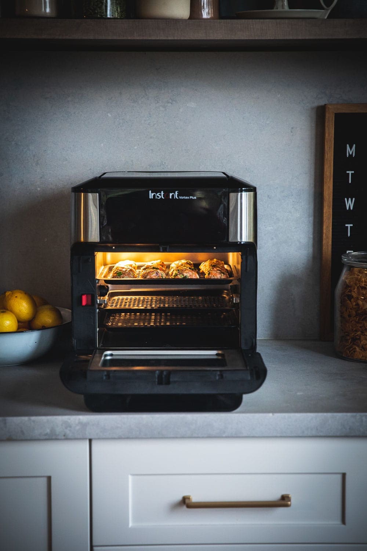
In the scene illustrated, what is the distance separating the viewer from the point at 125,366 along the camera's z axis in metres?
1.05

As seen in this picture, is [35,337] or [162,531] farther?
[35,337]

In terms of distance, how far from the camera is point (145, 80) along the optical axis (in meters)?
1.46

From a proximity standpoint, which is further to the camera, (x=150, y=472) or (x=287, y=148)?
(x=287, y=148)

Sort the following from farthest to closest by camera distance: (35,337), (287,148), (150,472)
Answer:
(287,148) > (35,337) > (150,472)

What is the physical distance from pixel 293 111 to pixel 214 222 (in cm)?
56

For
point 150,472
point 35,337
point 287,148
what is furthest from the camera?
point 287,148

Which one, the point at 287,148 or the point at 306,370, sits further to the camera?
the point at 287,148

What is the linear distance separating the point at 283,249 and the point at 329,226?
148mm

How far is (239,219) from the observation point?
113 cm

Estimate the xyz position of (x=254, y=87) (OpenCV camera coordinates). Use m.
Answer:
(0.20, -0.54, 1.47)

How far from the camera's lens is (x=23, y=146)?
1.48m

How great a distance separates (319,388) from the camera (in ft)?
3.73

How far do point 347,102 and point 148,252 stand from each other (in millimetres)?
778

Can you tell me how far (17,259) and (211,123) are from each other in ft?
2.29

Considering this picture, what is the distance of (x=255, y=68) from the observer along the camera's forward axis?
1.46 metres

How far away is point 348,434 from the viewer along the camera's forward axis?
1.00 m

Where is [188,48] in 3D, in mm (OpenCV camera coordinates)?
(15, -631, 1429)

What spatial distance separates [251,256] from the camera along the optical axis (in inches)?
44.4

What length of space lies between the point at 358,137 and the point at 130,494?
1.12 metres

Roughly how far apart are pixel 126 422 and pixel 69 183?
78cm

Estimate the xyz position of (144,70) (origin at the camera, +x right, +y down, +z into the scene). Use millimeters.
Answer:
(-112, -583, 1461)

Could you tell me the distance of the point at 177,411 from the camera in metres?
1.02
